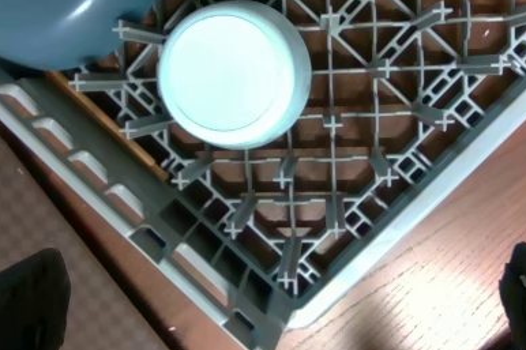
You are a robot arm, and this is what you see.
The range from the camera to the white cup located at (235, 70) is 30.9 centimeters.
Relative to the gripper, the white cup located at (235, 70) is on the left.
